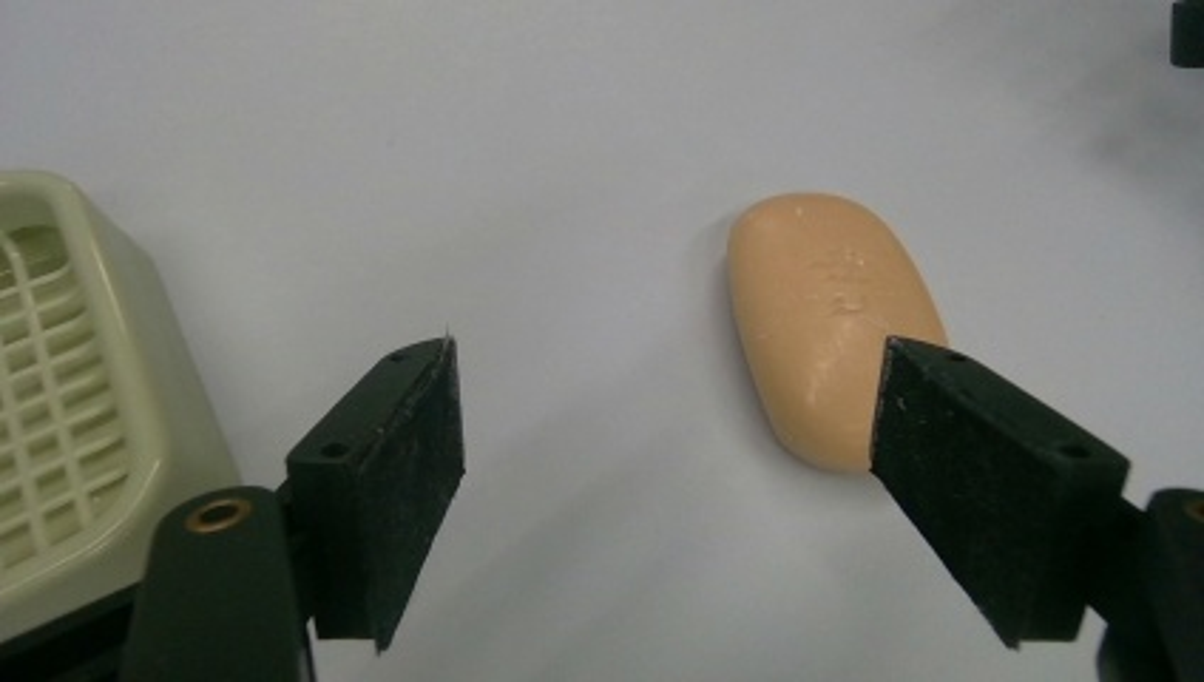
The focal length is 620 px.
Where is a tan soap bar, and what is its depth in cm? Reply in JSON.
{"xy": [830, 291], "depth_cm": 16.7}
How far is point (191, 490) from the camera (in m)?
0.133
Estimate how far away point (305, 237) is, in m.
0.200
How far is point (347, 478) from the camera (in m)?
0.065
